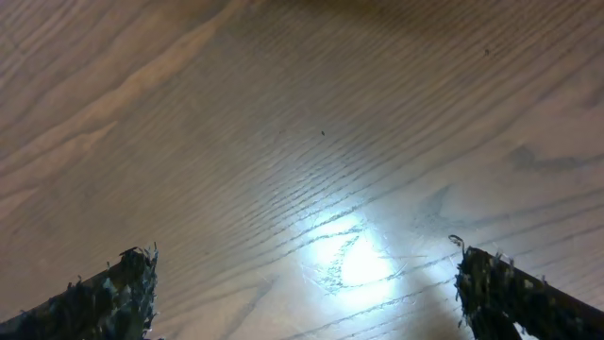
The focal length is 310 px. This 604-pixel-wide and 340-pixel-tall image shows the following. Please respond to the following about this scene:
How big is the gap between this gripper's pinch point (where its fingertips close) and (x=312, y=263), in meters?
0.168

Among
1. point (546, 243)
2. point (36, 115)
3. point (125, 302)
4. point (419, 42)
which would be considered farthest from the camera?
point (36, 115)

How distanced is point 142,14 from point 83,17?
0.155 ft

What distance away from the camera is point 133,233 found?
0.886 ft

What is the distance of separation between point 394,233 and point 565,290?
5.49 inches

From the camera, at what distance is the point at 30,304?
30.9 centimetres

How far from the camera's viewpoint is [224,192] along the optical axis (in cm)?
24.8

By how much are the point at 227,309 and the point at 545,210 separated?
27.1cm

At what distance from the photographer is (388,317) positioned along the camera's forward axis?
26.2 cm

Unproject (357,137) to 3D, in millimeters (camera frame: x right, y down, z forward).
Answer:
(42, -23, 223)

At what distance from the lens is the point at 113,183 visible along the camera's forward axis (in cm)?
25.9

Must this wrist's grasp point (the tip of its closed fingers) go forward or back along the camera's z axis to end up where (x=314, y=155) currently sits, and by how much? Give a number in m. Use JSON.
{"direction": "forward", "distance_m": 0.136}

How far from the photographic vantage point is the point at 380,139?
222mm

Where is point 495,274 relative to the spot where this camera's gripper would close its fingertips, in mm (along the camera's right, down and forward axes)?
(52, -7, -16)

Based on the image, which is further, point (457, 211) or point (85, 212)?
point (85, 212)

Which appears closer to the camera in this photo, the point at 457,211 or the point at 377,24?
the point at 377,24

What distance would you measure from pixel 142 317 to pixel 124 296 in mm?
14

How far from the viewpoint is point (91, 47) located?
0.752ft

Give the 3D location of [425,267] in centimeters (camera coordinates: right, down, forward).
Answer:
(10.1, 7.9, 24.5)

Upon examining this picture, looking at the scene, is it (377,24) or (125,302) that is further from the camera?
(377,24)

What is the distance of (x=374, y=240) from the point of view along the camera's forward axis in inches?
9.60

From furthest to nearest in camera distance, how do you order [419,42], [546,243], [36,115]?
[36,115] > [546,243] > [419,42]

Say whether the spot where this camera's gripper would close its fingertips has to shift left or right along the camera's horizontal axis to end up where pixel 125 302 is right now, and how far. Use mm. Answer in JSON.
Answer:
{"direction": "left", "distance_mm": 46}

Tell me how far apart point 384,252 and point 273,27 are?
189 mm

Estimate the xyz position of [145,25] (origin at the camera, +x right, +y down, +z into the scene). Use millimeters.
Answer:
(-111, -104, 220)

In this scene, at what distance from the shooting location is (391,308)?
259 millimetres

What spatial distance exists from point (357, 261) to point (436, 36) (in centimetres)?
17.5
